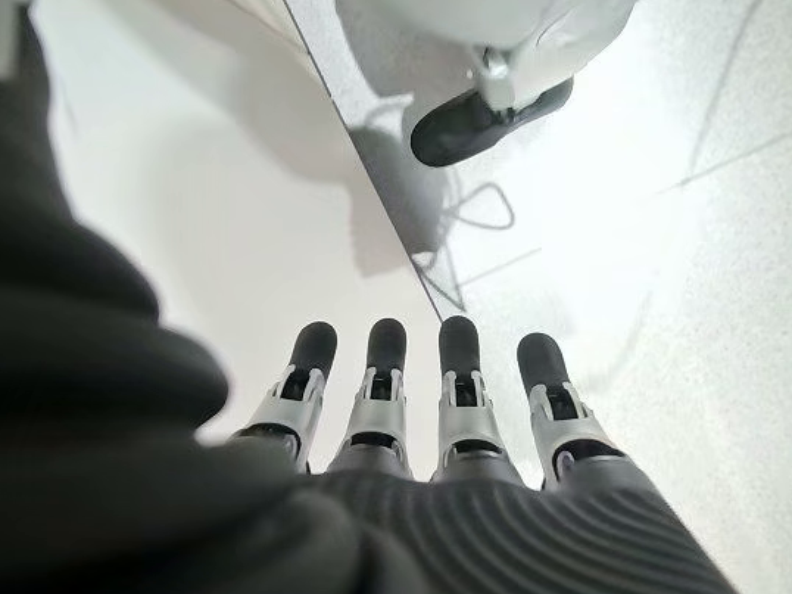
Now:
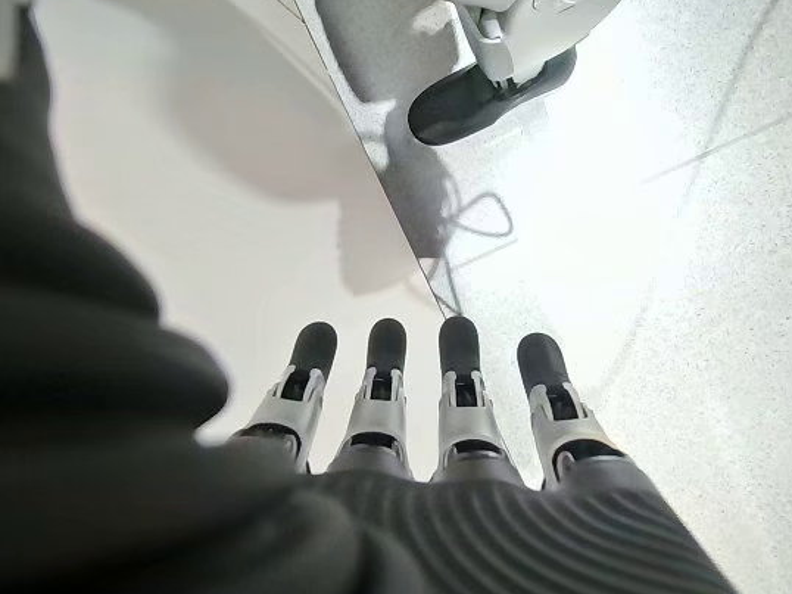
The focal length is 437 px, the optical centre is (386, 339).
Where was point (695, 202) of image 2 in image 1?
[691, 221]
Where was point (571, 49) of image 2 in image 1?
[569, 79]
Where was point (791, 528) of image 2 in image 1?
[790, 537]
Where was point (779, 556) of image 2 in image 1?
[779, 565]
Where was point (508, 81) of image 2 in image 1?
[508, 110]
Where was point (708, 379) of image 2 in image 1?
[707, 392]
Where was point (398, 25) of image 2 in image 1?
[399, 52]
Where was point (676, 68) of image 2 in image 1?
[671, 91]
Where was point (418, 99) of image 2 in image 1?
[420, 124]
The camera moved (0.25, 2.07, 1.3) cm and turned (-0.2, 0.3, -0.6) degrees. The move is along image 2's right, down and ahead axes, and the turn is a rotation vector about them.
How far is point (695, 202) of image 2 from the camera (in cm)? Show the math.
In image 1: (691, 221)
Lens distortion: small
Corrected for the turn = (691, 221) rotated by (0.2, -0.3, 0.6) degrees = (689, 223)
Disparity in y = 223 - 202 = 21 px
Pixels from centre = 223 - 339 = -116 px
Depth = (focal length · move down - pixels from centre · move ahead) / disparity = (437 · 2.07 - (-116) · 1.3) / 21 = (904.59 - (-150.8)) / 21 = 1055.39 / 21 = 50.3 cm
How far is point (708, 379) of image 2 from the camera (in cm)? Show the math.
In image 1: (707, 392)
Lens distortion: small
Corrected for the turn = (707, 392) rotated by (0.2, -0.3, 0.6) degrees = (703, 394)
Disparity in y = 394 - 379 = 15 px
Pixels from centre = 394 - 339 = 55 px
Depth = (focal length · move down - pixels from centre · move ahead) / disparity = (437 · 2.07 - 55 · 1.3) / 15 = (904.59 - 71.5) / 15 = 833.09 / 15 = 55.5 cm
